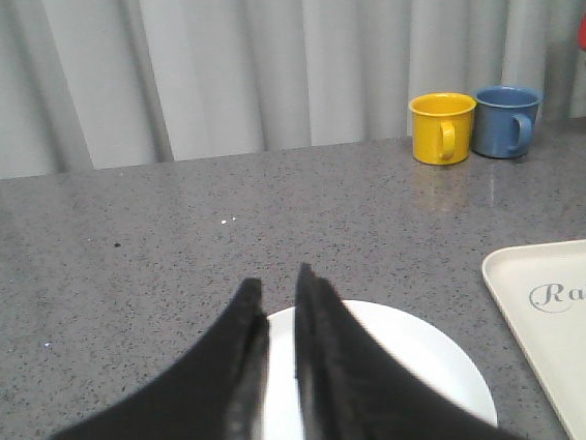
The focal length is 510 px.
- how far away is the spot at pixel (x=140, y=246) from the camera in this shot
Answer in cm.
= 53.6
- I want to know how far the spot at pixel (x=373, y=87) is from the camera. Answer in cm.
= 68.8
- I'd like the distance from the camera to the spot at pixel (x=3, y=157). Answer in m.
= 0.706
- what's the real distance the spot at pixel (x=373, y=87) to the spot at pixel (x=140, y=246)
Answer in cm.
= 37.4
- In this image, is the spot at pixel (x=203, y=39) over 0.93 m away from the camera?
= no
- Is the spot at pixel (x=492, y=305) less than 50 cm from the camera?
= yes
